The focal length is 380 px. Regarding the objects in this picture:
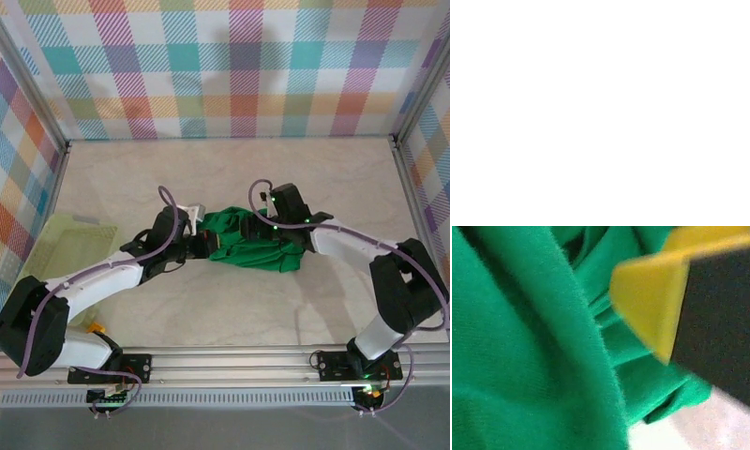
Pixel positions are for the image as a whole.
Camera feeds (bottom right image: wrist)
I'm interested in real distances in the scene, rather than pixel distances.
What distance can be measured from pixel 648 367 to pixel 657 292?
0.310 ft

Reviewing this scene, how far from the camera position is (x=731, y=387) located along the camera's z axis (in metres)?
0.129

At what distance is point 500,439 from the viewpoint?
6.5 centimetres

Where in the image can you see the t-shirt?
(454, 339)

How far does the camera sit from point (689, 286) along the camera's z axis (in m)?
0.123

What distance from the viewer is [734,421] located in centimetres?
38.7

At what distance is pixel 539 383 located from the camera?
0.074 metres

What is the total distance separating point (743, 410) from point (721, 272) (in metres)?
0.319

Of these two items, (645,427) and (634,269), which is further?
(645,427)

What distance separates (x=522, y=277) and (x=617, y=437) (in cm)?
3.7

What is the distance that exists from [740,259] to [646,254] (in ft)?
0.300

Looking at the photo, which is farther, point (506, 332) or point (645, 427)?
point (645, 427)

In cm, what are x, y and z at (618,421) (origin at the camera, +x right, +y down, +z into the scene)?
(0.3, 1.5, 6.9)

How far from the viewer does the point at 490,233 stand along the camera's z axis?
0.082 m

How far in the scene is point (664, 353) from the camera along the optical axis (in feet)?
0.436

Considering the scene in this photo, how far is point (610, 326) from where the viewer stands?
7.54 inches

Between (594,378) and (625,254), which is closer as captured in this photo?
(594,378)

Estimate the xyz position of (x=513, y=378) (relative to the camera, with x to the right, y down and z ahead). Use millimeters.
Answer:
(-17, 8, 74)
